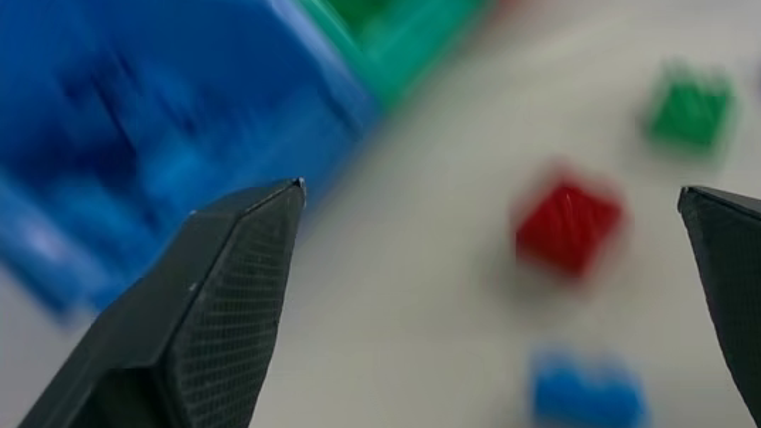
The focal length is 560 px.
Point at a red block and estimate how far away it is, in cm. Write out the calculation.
Location: (567, 224)
Edges: (540, 263), (591, 193)
Size in the image = √((591 - 540)² + (263 - 193)²) = 87 px
True size ≈ 3.2 cm
Depth = focal length × true size / size in the image = 560 × 3.2 / 87 = 20.6 cm
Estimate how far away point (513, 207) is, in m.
0.222
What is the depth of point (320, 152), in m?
0.206
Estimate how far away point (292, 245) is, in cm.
9.5
